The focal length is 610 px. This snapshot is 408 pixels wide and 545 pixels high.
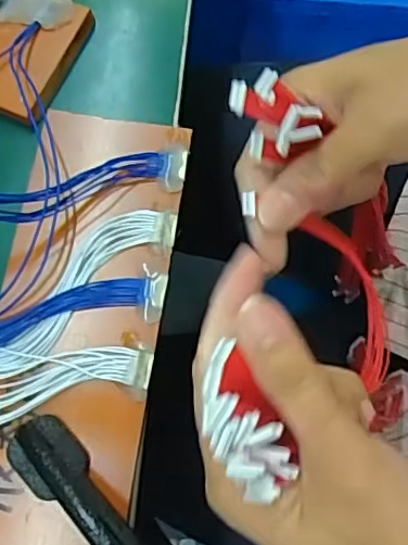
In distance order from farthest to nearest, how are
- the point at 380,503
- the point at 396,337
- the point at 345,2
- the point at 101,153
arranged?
1. the point at 345,2
2. the point at 396,337
3. the point at 101,153
4. the point at 380,503

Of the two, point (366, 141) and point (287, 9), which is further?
point (287, 9)

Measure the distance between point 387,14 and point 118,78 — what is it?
468 mm

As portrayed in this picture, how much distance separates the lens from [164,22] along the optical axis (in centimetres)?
31.9

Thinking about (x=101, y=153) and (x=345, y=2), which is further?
(x=345, y=2)

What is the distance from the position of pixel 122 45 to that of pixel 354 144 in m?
0.140

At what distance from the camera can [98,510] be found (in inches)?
9.57

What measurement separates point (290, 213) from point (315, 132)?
37 millimetres

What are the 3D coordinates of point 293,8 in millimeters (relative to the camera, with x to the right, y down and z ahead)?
(100, -295, 666)

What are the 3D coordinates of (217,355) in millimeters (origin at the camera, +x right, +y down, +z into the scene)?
(5, 30, 231)

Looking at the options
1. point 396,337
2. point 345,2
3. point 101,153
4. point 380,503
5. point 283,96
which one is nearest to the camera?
point 380,503

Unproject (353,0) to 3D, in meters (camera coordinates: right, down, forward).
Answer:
(0.163, -0.298, 0.655)

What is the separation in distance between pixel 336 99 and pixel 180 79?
0.082 metres

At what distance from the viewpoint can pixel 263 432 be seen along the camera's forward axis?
21.5cm

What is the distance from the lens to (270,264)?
28.1cm

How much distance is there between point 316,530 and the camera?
0.716 ft

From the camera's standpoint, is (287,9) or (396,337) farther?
(287,9)

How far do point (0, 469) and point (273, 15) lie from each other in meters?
0.581

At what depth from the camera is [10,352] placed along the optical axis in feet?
0.880

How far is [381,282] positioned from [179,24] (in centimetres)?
23.5

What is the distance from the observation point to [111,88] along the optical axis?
1.035 feet

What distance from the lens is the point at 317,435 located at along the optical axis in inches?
8.51

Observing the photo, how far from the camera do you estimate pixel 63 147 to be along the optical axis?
0.960 ft
